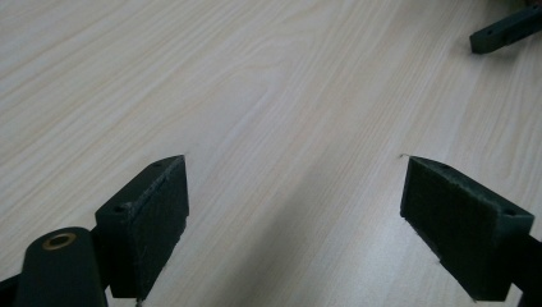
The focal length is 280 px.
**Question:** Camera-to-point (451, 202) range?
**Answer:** 0.075 m

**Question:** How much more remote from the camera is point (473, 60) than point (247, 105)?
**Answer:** 0.038 m

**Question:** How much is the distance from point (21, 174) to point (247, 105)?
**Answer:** 0.134 m

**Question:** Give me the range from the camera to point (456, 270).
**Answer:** 0.074 m

